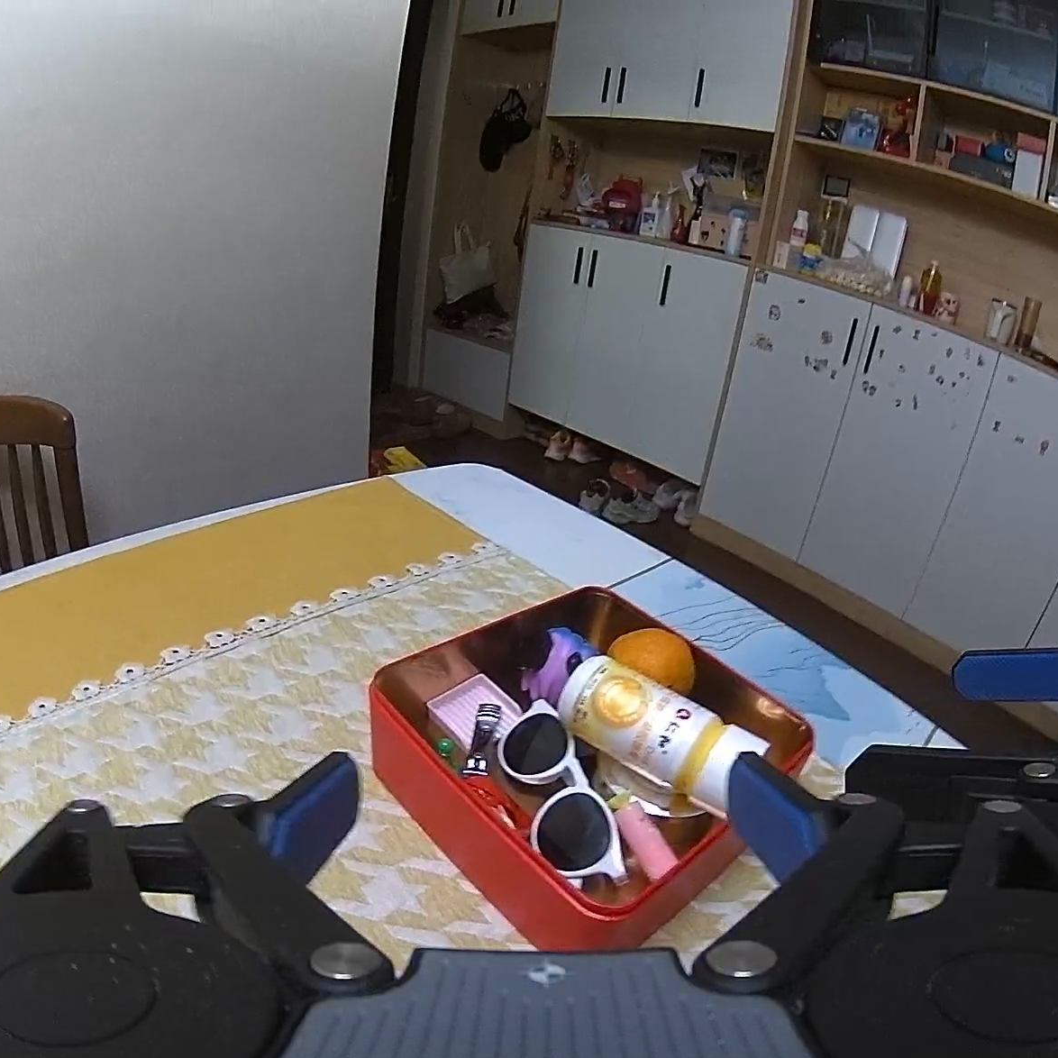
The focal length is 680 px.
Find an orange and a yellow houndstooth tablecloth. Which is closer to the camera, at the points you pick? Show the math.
Orange: at (652, 659), depth ~ 37.9 cm
Yellow houndstooth tablecloth: at (101, 776), depth ~ 32.4 cm
Compare the depths: 32.4 < 37.9
Answer: yellow houndstooth tablecloth
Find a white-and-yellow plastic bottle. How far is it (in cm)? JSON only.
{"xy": [646, 726], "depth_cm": 32.8}
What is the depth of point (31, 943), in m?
0.05
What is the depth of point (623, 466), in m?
2.59
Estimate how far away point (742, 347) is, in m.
2.02
